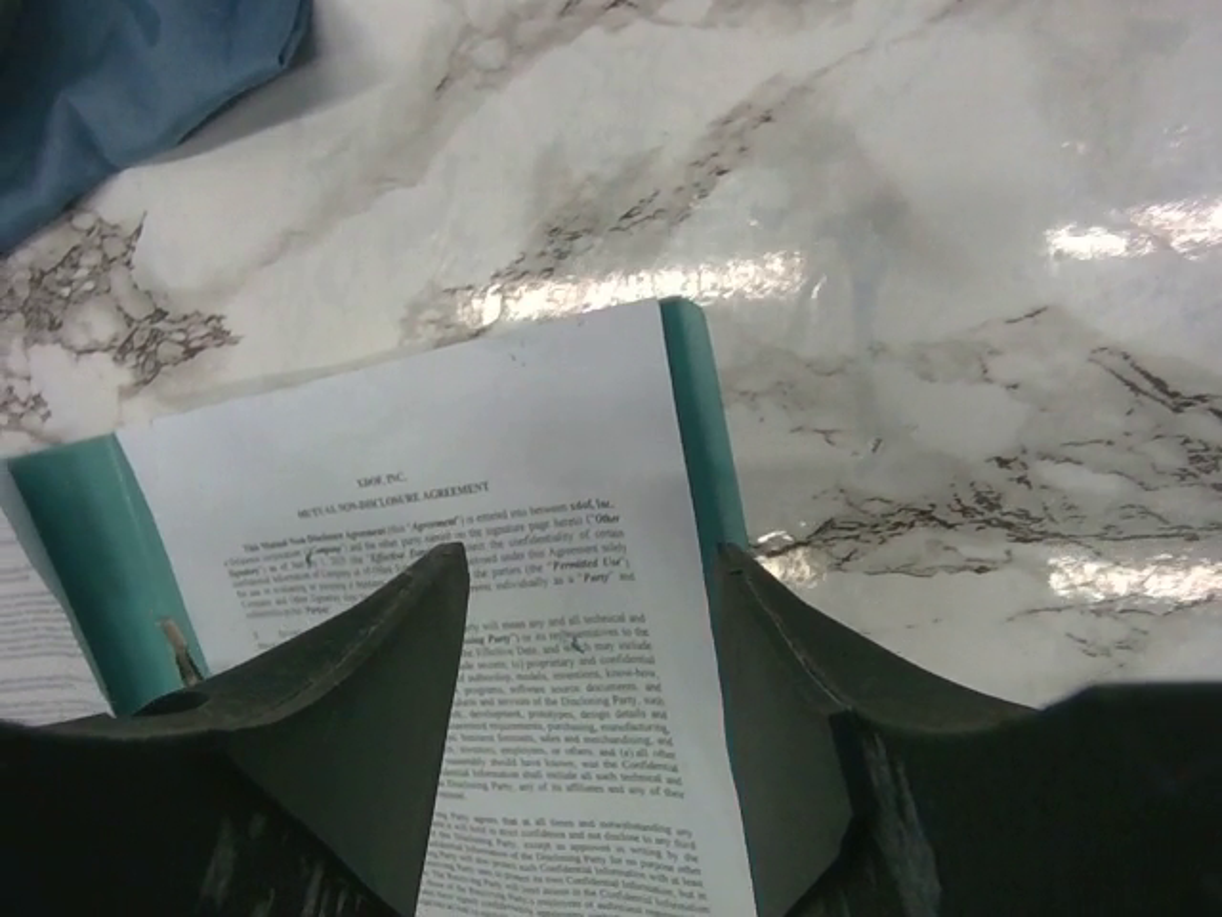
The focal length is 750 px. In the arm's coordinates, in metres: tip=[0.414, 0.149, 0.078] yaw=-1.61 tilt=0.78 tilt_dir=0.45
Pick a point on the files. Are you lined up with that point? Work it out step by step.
Files: at (592, 564)
Going straight down, the gripper lands at: (689, 494)
Error right in the image ≈ -0.030 m
Error up in the image ≈ -0.024 m
Image right, in the arm's axes = (cos(yaw), sin(yaw)) = (cos(-1.61), sin(-1.61)) = (-0.039, -0.999)
Image up, in the arm's axes = (-sin(yaw), cos(yaw)) = (0.999, -0.039)
Move = error right · image right + error up · image up = -0.030 · (-0.039, -0.999) + (-0.024) · (0.999, -0.039) = (-0.023, 0.031) m
New position = tip + move = (0.414, 0.149) + (-0.023, 0.031) = (0.391, 0.180) m
Length of the move = √((-0.023)² + 0.031²) = 0.039 m
Lined up (within 0.02 m)? 0.039 ≥ 0.02, so no
